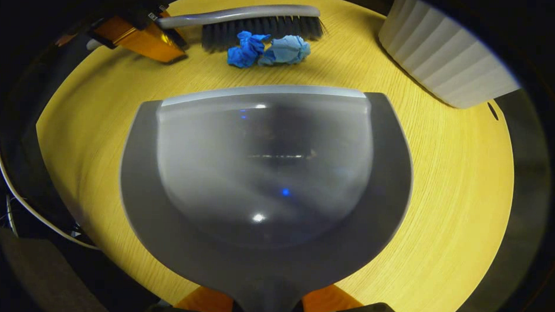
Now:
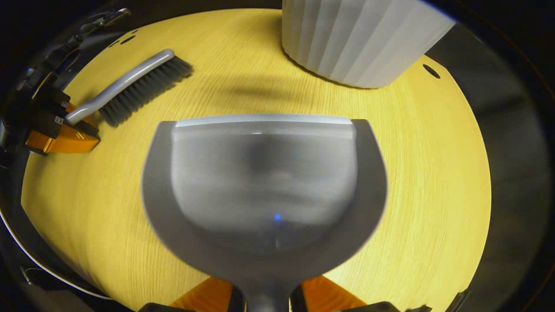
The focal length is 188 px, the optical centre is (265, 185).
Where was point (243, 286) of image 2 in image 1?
on the gripper
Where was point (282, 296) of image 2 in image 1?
on the gripper
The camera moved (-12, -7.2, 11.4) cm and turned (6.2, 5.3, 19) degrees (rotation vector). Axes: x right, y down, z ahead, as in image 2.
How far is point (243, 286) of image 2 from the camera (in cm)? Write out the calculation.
In image 1: it moves with the camera, so can't triangulate
Estimated depth ≈ 10.4 cm
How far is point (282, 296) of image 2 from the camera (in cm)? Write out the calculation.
In image 1: it moves with the camera, so can't triangulate
Estimated depth ≈ 9.7 cm
